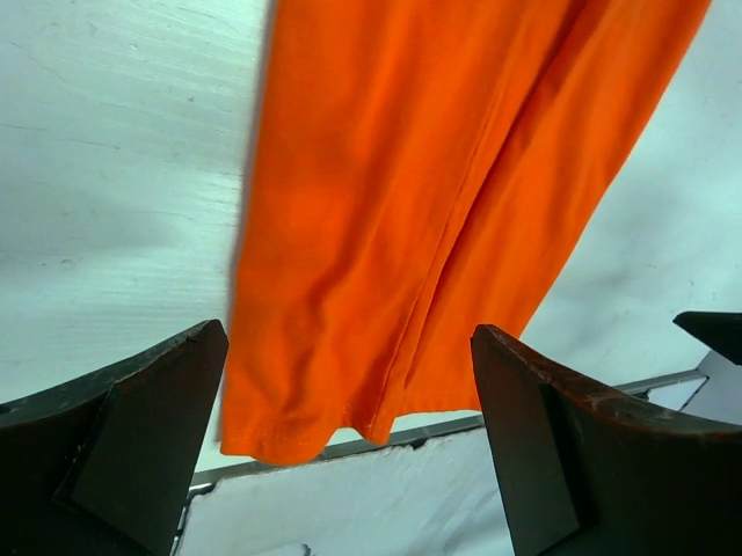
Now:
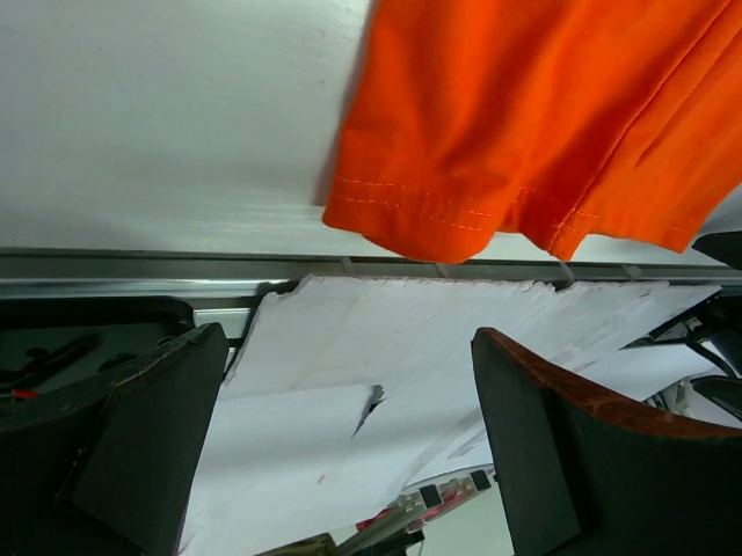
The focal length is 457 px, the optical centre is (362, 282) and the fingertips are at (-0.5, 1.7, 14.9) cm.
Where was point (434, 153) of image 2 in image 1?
[276, 407]
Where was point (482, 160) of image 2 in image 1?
[302, 408]
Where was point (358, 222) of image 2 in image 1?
[241, 450]
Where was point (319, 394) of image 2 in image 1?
out of view
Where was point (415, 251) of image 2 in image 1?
[276, 462]
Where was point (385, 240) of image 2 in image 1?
[259, 457]
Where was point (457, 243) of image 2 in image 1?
[300, 454]
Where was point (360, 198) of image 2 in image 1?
[239, 437]
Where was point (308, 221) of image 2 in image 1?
[212, 450]
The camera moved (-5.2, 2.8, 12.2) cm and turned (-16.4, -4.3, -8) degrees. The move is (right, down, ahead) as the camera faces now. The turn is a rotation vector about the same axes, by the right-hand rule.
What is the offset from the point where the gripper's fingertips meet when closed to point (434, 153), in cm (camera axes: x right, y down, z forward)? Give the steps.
In image 1: (276, 407)
Lens distortion: small
Without the rotation = (276, 407) rotated by (16.4, 4.3, 8) degrees = (306, 263)
Disparity in x = 306 − 434 = -128 px
Pixels from centre = 306 − 362 = -56 px
Depth = (focal length × move right − pixels from centre × move ahead) ÷ disparity = (457 × (-5.2) − (-56) × 12.2) ÷ (-128) = (-2376.4 − (-683.2)) ÷ (-128) = -1693.2 ÷ (-128) = 13.2 cm
Right of the camera = (x − centre x) × depth ÷ focal length = (434 − 362) × 13.2 ÷ 457 = 2.1 cm
Down from the camera = (y − centre y) × depth ÷ focal length = (153 − 282) × 13.2 ÷ 457 = -3.7 cm
From the fingertips = (right, down, depth) − fingertips = (2.1, -3.7, 13.2) − (-0.5, 1.7, 14.9) = (2.6, -5.4, -1.7) cm
If I closed now, would that point be between the fingertips? no
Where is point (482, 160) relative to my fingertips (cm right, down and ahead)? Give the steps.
In image 1: (302, 408)
Lens distortion: small
Without the rotation = (302, 408) rotated by (16.4, 4.3, 8) degrees = (331, 267)
Disparity in x = 331 − 482 = -151 px
Pixels from centre = 331 − 362 = -31 px
Depth = (focal length × move right − pixels from centre × move ahead) ÷ disparity = (457 × (-5.2) − (-31) × 12.2) ÷ (-151) = (-2376.4 − (-378.2)) ÷ (-151) = -1998.2 ÷ (-151) = 13.2 cm
Right of the camera = (x − centre x) × depth ÷ focal length = (482 − 362) × 13.2 ÷ 457 = 3.5 cm
Down from the camera = (y − centre y) × depth ÷ focal length = (160 − 282) × 13.2 ÷ 457 = -3.5 cm
From the fingertips = (right, down, depth) − fingertips = (3.5, -3.5, 13.2) − (-0.5, 1.7, 14.9) = (4.0, -5.2, -1.7) cm
If I closed now, would that point be between the fingertips? no
